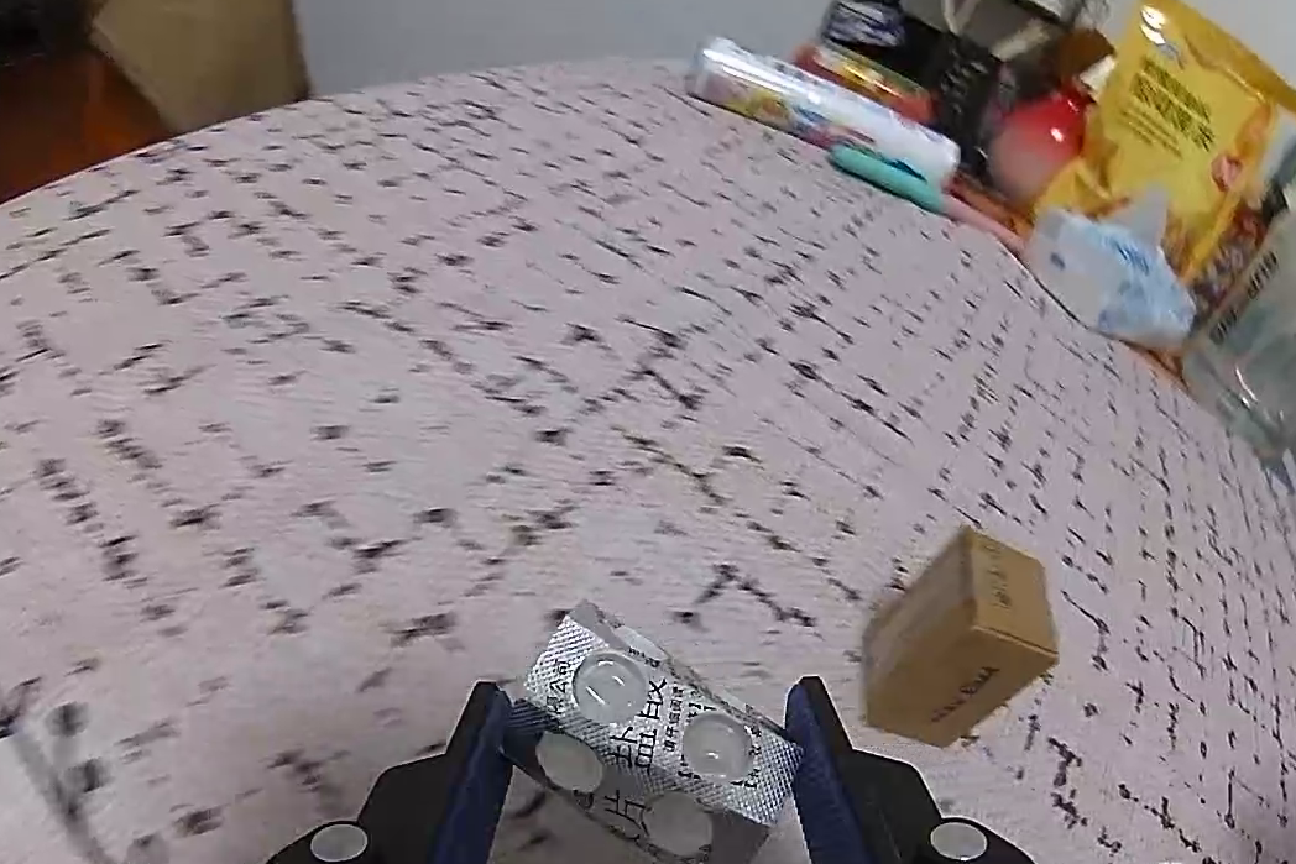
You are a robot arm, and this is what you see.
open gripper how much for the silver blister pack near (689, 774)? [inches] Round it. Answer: Around 1 in across.
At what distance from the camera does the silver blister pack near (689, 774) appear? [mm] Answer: The depth is 104 mm.
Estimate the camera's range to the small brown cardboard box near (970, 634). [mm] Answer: I'd say 151 mm.
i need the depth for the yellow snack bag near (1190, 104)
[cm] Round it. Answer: The camera is 48 cm from the yellow snack bag near (1190, 104).
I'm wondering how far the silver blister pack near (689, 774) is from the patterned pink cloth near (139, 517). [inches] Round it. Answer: Somewhere around 5 in.
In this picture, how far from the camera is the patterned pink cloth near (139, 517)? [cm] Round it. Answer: Approximately 15 cm.
